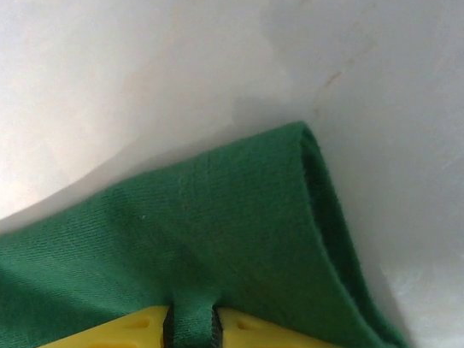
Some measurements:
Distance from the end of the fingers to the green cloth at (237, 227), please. 39 mm
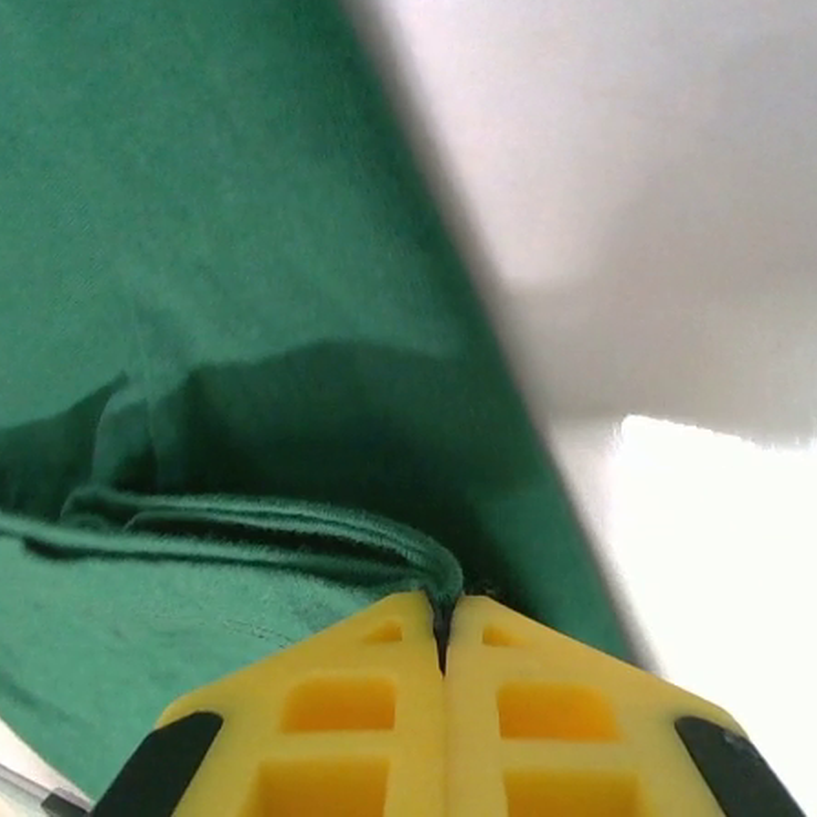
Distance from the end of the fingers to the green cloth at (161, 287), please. 75 mm
